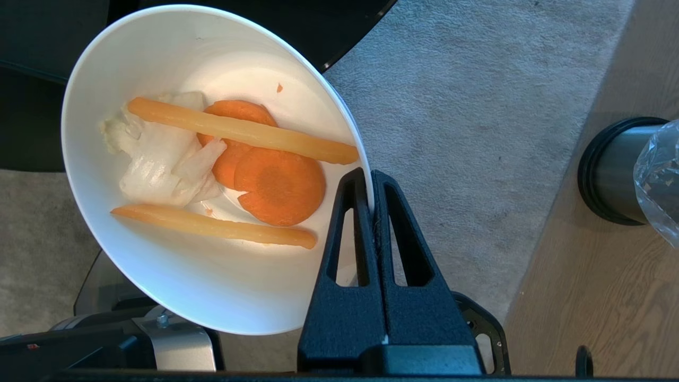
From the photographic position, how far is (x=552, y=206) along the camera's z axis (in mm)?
787

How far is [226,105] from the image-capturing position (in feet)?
0.468

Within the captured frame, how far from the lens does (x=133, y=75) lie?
124 mm

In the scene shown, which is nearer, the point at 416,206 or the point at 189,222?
the point at 189,222

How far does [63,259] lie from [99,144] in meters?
0.943

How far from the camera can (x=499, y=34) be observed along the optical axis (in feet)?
2.397

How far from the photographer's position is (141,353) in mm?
300

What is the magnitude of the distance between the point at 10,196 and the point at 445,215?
3.420ft

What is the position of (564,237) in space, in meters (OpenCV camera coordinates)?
(0.520, 0.105, 0.797)

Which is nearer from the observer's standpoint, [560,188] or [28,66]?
[28,66]

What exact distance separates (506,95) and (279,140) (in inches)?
29.92

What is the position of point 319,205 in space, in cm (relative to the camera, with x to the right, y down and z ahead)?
(-1.1, 0.6, 15.4)

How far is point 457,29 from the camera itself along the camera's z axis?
73.9cm

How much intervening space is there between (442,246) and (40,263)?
0.990m

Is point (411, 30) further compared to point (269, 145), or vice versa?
point (411, 30)

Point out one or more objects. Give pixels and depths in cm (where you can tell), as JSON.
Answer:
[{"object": "dish", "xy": [175, 276]}, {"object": "trash bin", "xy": [620, 170], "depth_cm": 66.9}, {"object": "scraps", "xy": [249, 159], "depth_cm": 14.5}]

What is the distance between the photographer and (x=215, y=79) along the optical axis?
0.466 feet

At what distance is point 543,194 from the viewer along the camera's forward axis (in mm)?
783
